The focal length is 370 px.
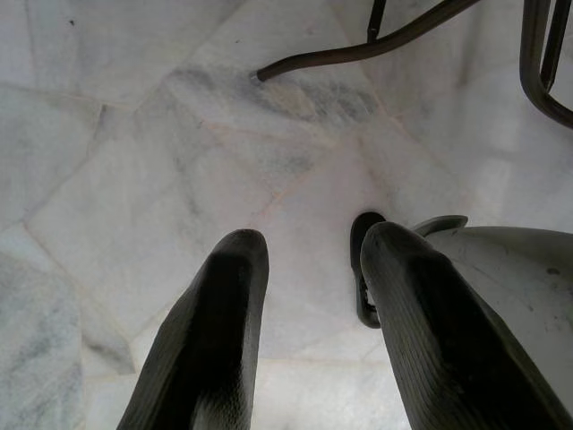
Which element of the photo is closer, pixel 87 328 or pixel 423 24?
pixel 423 24

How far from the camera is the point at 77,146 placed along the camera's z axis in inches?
28.62

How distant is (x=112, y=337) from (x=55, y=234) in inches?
9.27

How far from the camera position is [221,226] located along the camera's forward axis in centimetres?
68.4

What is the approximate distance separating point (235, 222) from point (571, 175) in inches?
24.05

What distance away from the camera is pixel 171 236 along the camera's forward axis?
0.695 metres

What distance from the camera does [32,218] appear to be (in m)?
0.727

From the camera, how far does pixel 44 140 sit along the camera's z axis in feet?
2.415

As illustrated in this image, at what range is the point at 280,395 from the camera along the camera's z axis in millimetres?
660

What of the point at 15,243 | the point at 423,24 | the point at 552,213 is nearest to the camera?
the point at 423,24

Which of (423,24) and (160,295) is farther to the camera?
(160,295)

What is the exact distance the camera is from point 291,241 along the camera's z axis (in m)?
0.669

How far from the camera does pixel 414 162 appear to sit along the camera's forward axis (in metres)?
0.658

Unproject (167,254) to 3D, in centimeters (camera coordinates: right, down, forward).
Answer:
(-22.9, 8.3, 69.3)

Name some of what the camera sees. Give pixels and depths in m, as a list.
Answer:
- pale tiled floor (134, 161): 0.711 m

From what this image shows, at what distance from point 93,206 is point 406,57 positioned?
0.665 meters

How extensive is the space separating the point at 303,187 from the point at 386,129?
185 mm

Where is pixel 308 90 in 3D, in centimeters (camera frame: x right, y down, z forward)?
(4.0, -22.9, 68.3)
